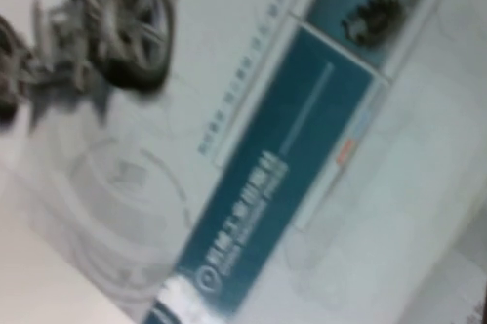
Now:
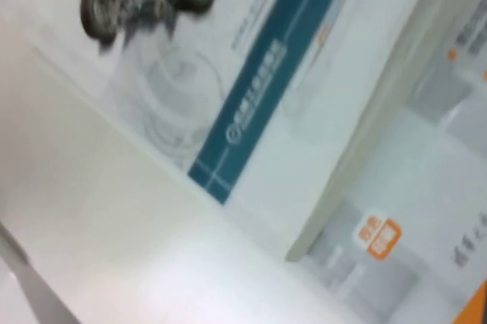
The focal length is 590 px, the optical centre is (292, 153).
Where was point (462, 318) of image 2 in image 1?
out of view
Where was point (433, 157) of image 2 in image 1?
[389, 242]
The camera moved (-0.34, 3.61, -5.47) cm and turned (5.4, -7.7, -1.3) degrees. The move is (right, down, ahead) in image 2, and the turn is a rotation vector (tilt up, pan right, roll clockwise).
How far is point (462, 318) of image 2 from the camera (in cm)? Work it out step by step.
Same point in image 1: out of view, so can't triangulate
Estimated depth ≈ 19.6 cm
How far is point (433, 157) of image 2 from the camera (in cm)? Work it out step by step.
Same point in image 1: (389, 242)
Lens distortion: small
Corrected for the turn = (389, 242) rotated by (-5.4, 7.7, 1.3) degrees = (473, 307)
Shift in y = 307 − 157 = 150 px
Pixels from centre = 307 − 153 = 154 px
Depth = (focal length × move down − pixels from centre × move ahead) / shift = (590 × 3.61 − 154 × (-5.47)) / 150 = (2129.9 − (-842.38)) / 150 = 2972.28 / 150 = 19.8 cm
